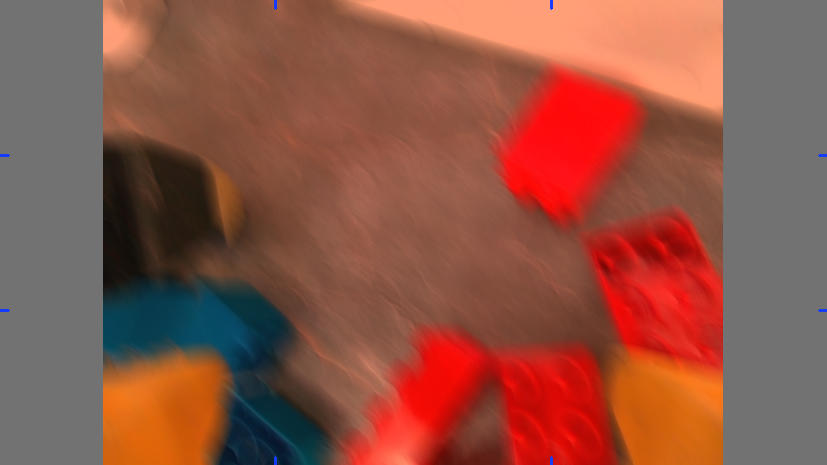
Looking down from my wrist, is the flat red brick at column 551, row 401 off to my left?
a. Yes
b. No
b
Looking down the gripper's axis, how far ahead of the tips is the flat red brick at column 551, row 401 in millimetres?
16 mm
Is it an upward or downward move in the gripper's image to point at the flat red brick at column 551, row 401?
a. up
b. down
b
